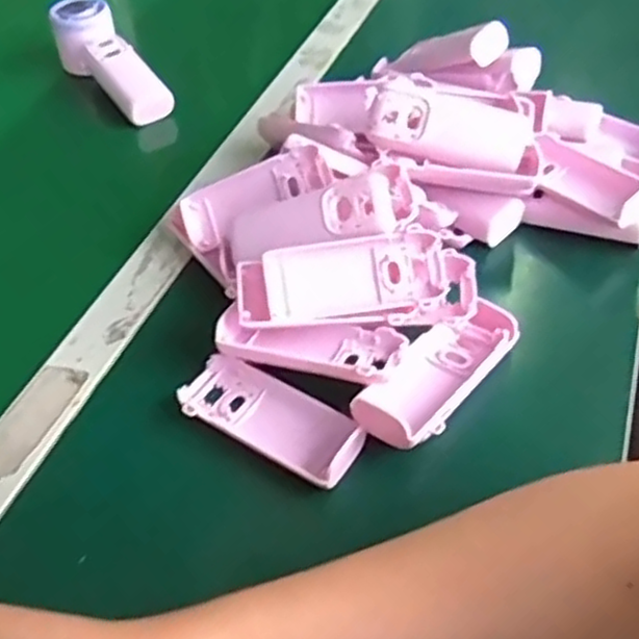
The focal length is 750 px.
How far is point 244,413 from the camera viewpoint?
16.98 inches

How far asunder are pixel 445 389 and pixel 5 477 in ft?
0.82

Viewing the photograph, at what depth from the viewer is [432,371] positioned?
17.37 inches

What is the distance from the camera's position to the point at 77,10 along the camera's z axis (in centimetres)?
68.7

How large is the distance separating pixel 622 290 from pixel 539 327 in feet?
0.21

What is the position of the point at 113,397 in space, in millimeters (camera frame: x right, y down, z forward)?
(-120, 45, 434)

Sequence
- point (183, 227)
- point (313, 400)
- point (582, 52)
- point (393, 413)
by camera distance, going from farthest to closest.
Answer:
1. point (582, 52)
2. point (183, 227)
3. point (313, 400)
4. point (393, 413)

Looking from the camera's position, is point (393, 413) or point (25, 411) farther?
point (25, 411)

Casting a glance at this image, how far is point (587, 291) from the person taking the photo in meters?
0.54

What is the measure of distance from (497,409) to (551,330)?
0.07 metres

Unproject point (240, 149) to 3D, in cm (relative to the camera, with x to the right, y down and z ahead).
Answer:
(-6.3, -13.6, 60.1)

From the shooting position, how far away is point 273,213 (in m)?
0.47

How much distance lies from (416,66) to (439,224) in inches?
7.81

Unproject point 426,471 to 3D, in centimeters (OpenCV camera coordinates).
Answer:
(6.3, 9.0, 44.6)

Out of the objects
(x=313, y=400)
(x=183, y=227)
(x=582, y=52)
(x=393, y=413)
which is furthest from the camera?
(x=582, y=52)

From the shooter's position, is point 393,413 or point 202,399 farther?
point 202,399

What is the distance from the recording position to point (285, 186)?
1.685ft

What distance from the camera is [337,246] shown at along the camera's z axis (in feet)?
1.48

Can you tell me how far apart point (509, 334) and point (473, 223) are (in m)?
0.11

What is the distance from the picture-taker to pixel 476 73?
59.9 centimetres

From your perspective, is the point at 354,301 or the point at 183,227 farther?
the point at 183,227

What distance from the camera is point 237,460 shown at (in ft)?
1.41

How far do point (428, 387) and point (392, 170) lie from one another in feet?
0.46
